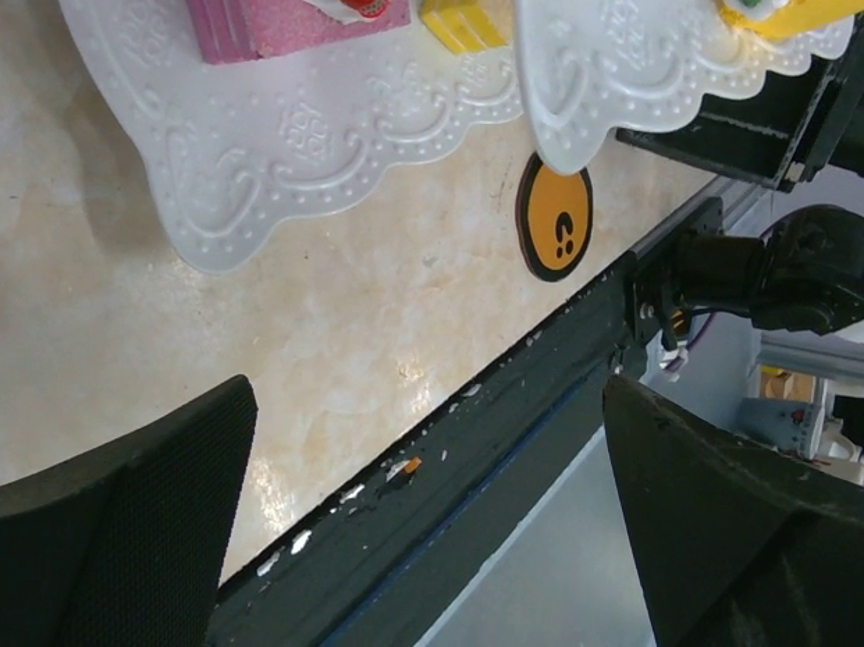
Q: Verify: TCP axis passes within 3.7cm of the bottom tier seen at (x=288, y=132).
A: no
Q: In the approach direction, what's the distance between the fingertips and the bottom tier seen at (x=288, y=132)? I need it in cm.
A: 10.5cm
